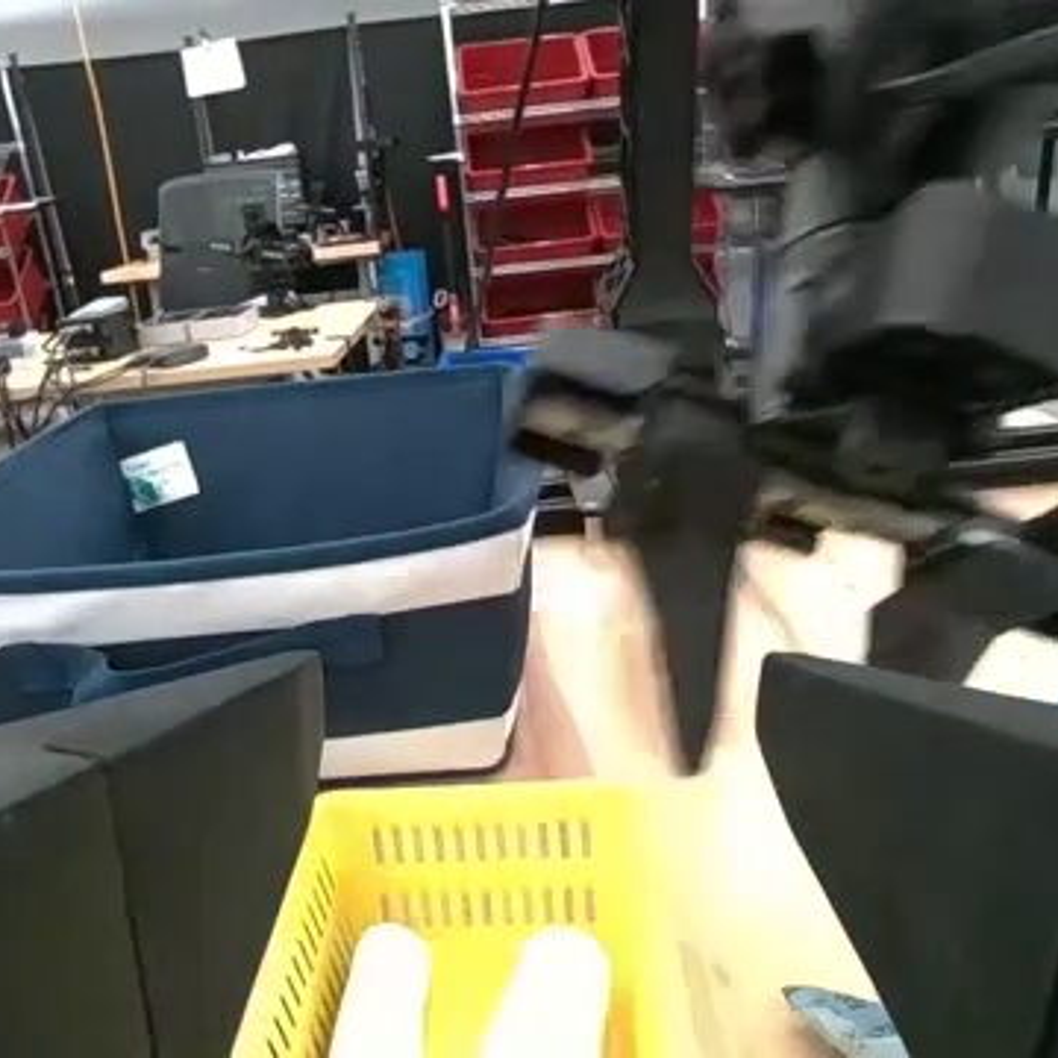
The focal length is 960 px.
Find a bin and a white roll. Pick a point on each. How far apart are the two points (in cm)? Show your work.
Bin: at (60, 601), depth ≈ 35.4 cm
White roll: at (386, 988), depth ≈ 28.2 cm
Gap across the image ≈ 16.9 cm
Depth gap = 35.4 - 28.2 = 7.2 cm
Distance = √(gap across the image² + depth gap²) = √(16.9² + 7.2²) = 18.4 cm
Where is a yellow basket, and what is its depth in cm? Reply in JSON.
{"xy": [477, 865], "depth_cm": 32.4}
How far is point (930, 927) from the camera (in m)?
0.080
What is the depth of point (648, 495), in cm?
24.3
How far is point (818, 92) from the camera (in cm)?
25.9
